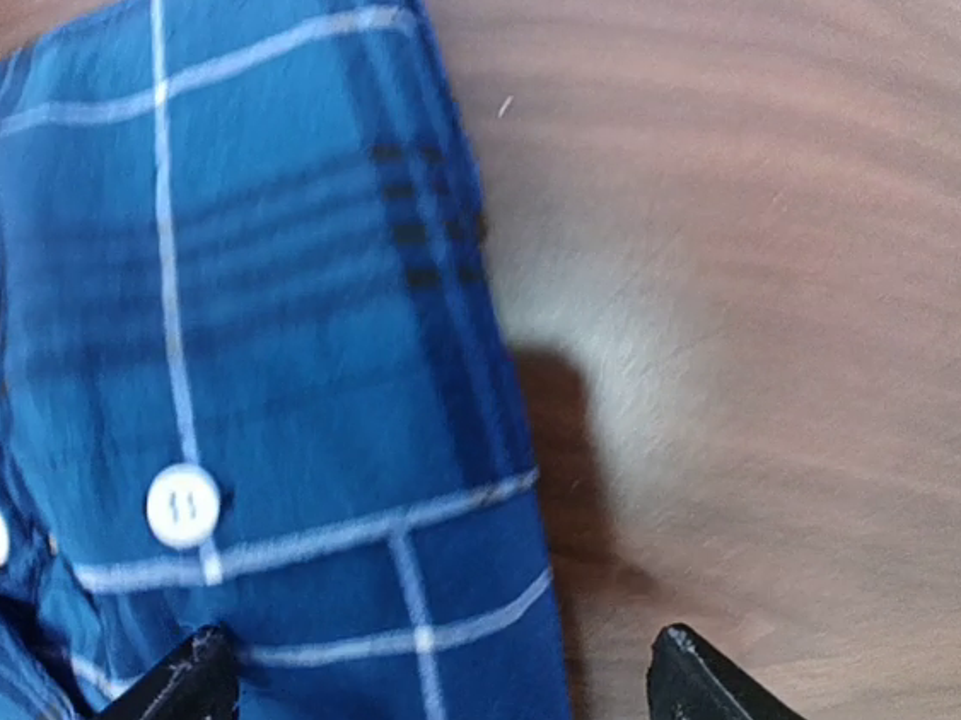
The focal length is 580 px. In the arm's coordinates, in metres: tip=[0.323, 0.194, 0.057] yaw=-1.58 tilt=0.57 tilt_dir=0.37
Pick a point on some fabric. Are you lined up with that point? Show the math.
Fabric: pixel (176, 241)
Going straight down, the gripper lands at: (442, 668)
Offset right in the image ≈ -0.048 m
Offset up in the image ≈ 0.079 m
Image right, in the arm's axes = (cos(yaw), sin(yaw)) = (cos(-1.58), sin(-1.58)) = (-0.009, -1.000)
Image up, in the arm's axes = (-sin(yaw), cos(yaw)) = (1.000, -0.009)
Move = offset right × image right + offset up × image up = -0.048 × (-0.009, -1.000) + 0.079 × (1.000, -0.009) = (0.079, 0.047) m
New position = tip + move = (0.323, 0.194) + (0.079, 0.047) = (0.402, 0.241) m
Length of the move = √(0.079² + 0.047²) = 0.092 m
Lined up (within 0.02 m)? 0.092 ≥ 0.02, so no
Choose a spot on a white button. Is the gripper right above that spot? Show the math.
White button: pixel (183, 497)
Going straight down, the gripper lands at: (442, 668)
Offset right in the image ≈ -0.041 m
Offset up in the image ≈ 0.031 m
Image right, in the arm's axes = (cos(yaw), sin(yaw)) = (cos(-1.58), sin(-1.58)) = (-0.009, -1.000)
Image up, in the arm's axes = (-sin(yaw), cos(yaw)) = (1.000, -0.009)
Move = offset right × image right + offset up × image up = -0.041 × (-0.009, -1.000) + 0.031 × (1.000, -0.009) = (0.031, 0.041) m
New position = tip + move = (0.323, 0.194) + (0.031, 0.041) = (0.354, 0.235) m
Length of the move = √(0.031² + 0.041²) = 0.051 m
Lined up (within 0.02 m)? 0.051 ≥ 0.02, so no
